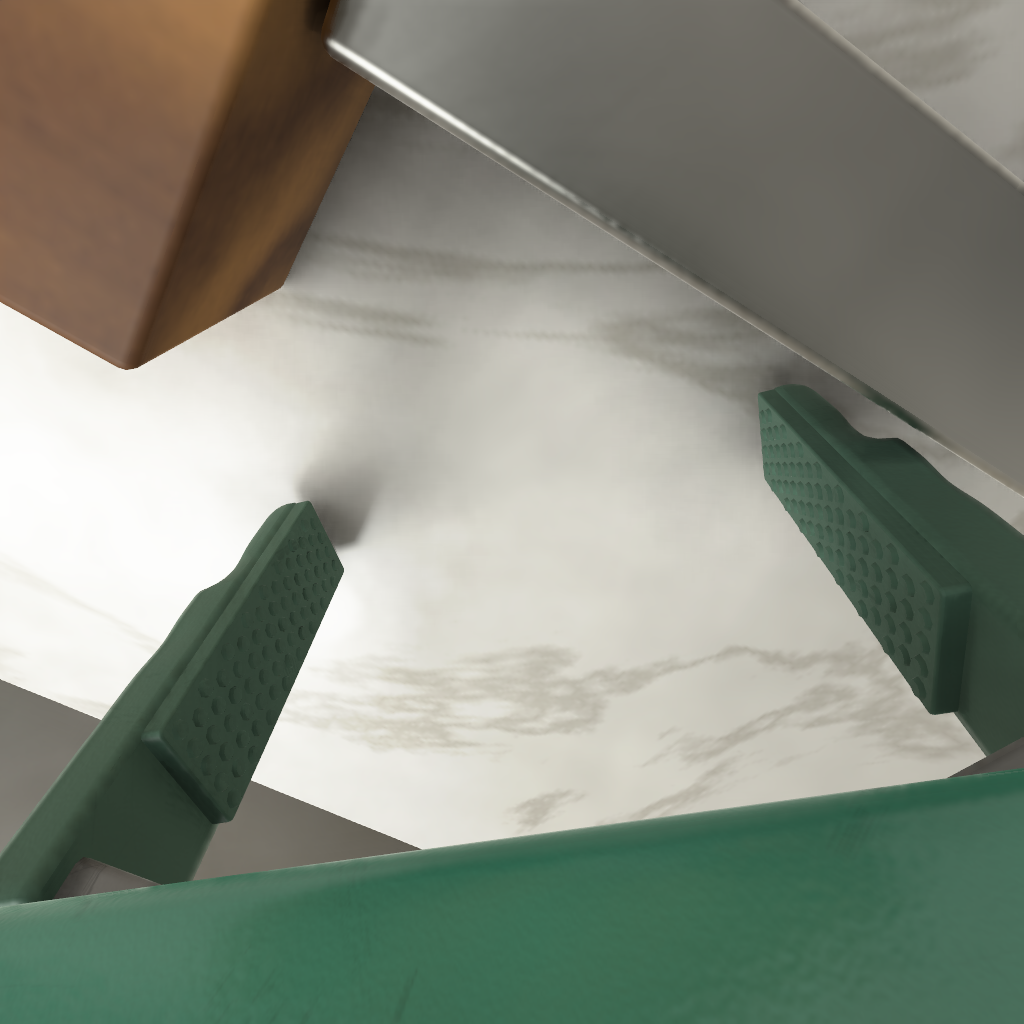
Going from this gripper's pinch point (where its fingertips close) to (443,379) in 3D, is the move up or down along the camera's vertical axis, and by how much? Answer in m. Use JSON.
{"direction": "up", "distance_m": 0.025}

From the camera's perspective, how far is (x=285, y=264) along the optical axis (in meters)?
0.121

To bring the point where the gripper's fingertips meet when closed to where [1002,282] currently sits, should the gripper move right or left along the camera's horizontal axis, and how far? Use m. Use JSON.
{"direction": "right", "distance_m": 0.060}

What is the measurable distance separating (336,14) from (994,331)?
0.302 ft

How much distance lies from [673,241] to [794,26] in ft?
0.080

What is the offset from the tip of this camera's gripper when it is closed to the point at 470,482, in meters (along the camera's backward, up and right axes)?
(-0.006, 0.002, -0.015)

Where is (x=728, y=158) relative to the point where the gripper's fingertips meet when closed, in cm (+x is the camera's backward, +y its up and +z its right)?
(7.1, 3.8, 2.1)

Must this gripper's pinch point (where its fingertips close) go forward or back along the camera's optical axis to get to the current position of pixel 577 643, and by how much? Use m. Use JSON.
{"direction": "forward", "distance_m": 0.032}

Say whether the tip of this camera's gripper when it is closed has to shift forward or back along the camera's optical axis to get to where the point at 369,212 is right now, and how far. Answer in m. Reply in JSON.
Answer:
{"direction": "back", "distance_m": 0.024}

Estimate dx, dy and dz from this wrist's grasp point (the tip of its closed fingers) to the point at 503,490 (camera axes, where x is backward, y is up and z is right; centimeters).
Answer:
(-0.7, 0.0, -0.7)

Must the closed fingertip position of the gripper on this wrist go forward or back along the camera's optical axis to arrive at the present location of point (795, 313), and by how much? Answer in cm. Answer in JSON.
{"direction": "back", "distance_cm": 6.2}

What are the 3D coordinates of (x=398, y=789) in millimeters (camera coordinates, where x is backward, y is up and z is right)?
(-215, -96, -39)

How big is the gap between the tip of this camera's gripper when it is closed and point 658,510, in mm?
34

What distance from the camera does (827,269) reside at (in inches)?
3.18

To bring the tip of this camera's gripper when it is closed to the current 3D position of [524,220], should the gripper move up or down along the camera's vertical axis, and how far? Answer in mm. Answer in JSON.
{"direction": "up", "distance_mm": 53}

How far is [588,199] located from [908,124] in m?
0.038

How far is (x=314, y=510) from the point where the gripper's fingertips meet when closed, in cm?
5.3

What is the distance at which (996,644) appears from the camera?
70 millimetres

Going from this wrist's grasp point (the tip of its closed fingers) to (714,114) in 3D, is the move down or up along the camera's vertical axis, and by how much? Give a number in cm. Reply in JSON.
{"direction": "up", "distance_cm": 4.1}

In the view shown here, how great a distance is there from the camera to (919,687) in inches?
3.28
